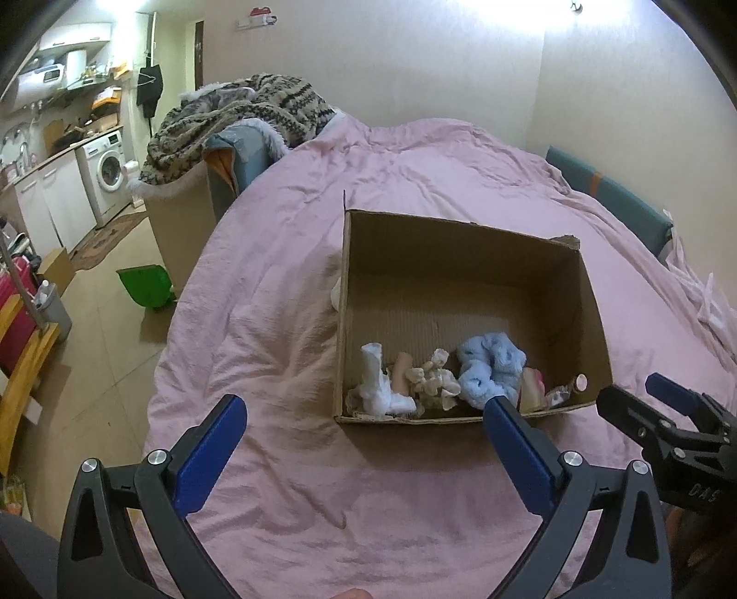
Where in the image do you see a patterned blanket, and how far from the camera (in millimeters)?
(240, 115), 505 millimeters

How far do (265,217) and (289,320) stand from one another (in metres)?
0.22

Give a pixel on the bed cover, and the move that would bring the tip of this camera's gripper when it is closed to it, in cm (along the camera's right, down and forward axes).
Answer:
(286, 369), offset (-9.0, 2.9, 17.9)

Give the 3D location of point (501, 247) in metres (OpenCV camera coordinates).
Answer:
(0.151, -0.073, 0.284)

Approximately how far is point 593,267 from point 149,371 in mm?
1435

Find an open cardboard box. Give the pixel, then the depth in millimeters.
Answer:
(461, 258), 309 millimeters

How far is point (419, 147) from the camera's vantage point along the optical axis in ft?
4.03

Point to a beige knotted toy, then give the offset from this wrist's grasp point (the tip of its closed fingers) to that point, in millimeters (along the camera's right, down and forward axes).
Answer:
(433, 376), offset (66, 26, 136)

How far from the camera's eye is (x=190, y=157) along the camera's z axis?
540 mm

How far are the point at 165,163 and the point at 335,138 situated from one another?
56.9cm

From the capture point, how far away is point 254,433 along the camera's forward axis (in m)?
0.23

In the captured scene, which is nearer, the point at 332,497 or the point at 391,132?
the point at 332,497

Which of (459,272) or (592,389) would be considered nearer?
(592,389)

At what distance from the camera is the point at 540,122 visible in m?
1.29

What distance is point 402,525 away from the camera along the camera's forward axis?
191mm

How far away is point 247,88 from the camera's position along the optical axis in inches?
26.07

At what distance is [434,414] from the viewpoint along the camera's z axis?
0.28m

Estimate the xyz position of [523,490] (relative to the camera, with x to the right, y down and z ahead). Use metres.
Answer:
(0.050, 0.056, 0.066)

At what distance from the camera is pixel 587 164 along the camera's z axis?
96.9cm

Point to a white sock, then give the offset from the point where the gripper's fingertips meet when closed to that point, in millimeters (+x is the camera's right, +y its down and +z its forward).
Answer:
(380, 383), offset (13, 27, 115)

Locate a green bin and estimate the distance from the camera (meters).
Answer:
(145,286), 0.869 meters

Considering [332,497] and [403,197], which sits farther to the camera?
[403,197]

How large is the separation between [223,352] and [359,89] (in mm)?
1627
